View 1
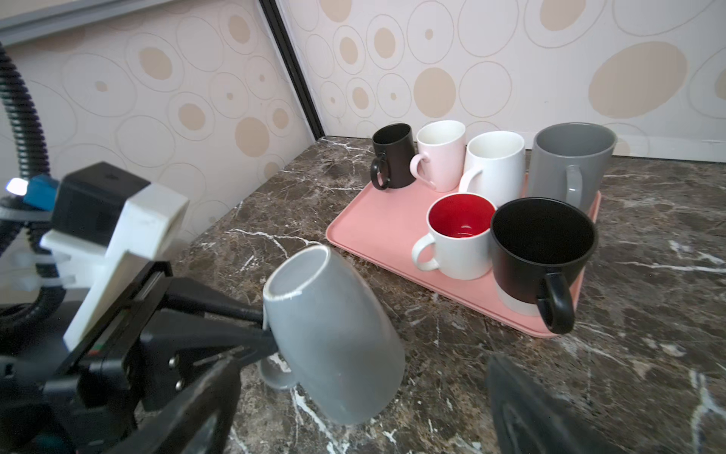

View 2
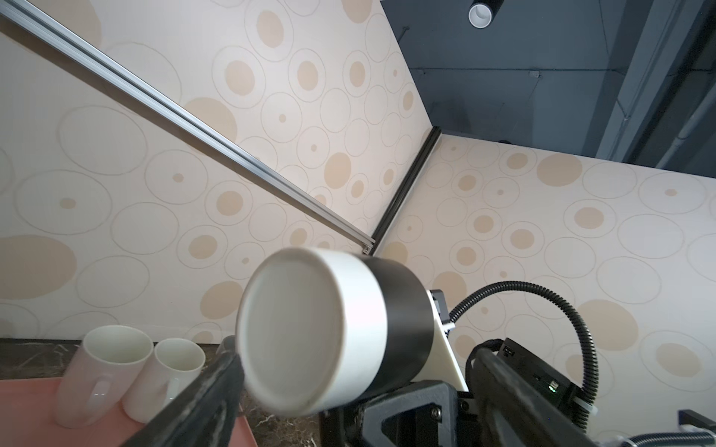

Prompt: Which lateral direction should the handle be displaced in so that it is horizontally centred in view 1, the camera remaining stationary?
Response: Left

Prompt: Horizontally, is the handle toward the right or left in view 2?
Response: Left

